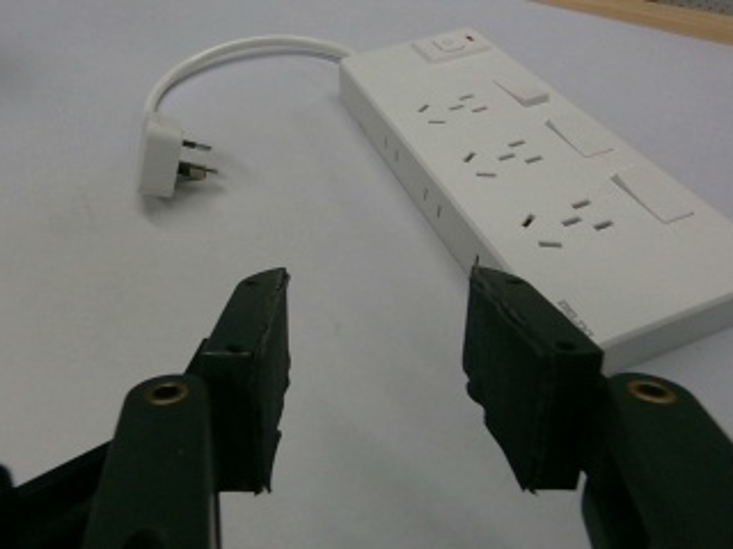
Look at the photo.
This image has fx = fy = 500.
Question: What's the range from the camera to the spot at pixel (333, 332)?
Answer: 19.3 centimeters.

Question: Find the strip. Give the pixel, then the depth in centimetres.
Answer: (560, 191), 20.4 centimeters

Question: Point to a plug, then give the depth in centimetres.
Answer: (163, 161), 22.6 centimeters

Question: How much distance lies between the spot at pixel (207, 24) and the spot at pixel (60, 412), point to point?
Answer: ~33.1 centimeters

